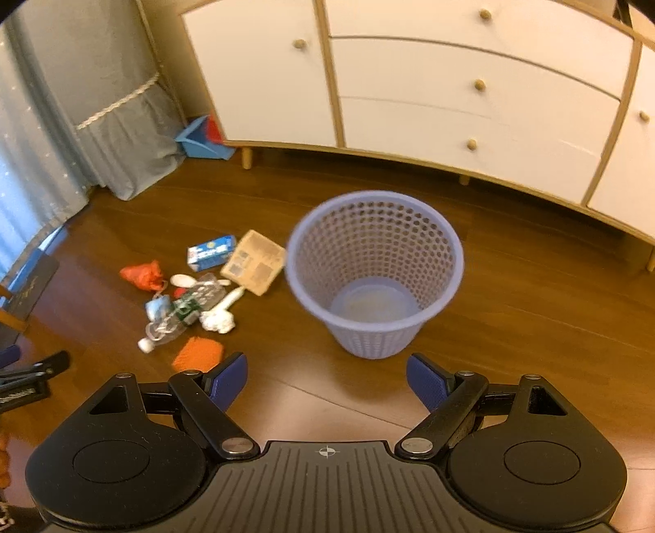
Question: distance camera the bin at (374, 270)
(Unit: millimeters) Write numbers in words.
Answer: Five hundred sixty-four millimetres

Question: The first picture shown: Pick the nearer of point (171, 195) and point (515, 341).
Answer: Point (515, 341)

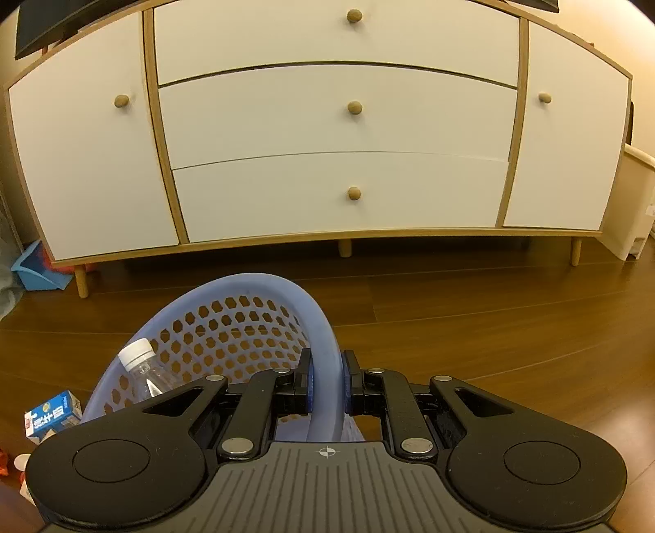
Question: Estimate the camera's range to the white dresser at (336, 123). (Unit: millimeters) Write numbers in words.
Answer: Three hundred ninety-nine millimetres

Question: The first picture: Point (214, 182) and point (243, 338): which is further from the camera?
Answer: Point (214, 182)

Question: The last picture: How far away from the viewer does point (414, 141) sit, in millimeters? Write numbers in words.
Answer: Four hundred sixteen millimetres

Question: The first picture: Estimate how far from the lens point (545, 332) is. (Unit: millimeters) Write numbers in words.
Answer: Four hundred ninety-five millimetres

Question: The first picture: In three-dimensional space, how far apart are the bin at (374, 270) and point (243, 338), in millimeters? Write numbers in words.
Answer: Two hundred ninety millimetres

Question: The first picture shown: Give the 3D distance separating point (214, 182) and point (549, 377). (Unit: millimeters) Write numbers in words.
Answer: One thousand sixty millimetres

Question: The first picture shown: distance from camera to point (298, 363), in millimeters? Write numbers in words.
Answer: Five hundred forty-six millimetres

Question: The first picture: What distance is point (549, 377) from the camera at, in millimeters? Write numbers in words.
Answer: Four hundred forty-six millimetres

